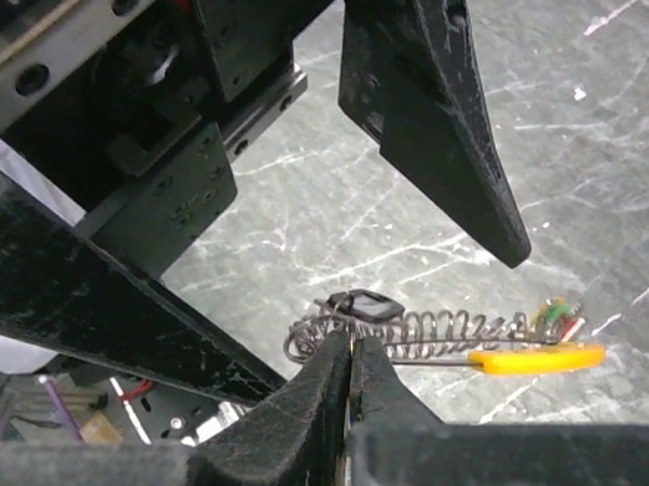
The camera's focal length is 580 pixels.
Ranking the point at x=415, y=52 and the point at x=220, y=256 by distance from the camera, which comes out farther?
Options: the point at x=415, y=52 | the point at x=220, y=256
the point at x=220, y=256
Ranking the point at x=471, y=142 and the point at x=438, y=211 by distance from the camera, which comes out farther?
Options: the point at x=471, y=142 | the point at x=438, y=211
the point at x=438, y=211
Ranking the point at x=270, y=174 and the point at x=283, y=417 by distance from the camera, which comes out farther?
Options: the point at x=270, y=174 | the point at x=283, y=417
the point at x=270, y=174
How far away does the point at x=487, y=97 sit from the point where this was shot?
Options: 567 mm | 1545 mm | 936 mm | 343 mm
567 mm
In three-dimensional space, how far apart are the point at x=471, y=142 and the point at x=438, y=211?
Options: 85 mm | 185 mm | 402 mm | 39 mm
402 mm
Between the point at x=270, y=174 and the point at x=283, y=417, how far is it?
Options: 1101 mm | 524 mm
524 mm
